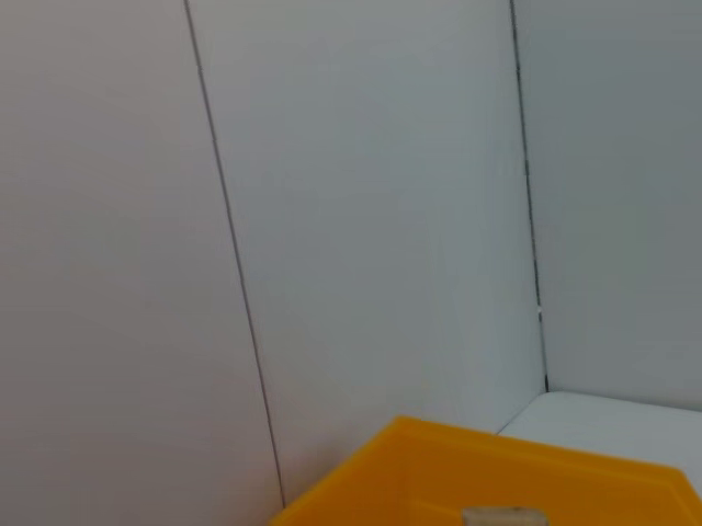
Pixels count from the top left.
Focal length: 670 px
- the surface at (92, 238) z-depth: 0.34 metres
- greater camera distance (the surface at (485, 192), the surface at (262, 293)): The surface at (485, 192)
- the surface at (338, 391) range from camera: 0.49 metres
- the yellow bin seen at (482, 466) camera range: 0.43 metres
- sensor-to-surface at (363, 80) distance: 0.50 metres
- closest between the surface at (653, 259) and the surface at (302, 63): The surface at (302, 63)
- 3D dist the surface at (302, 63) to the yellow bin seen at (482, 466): 0.29 metres
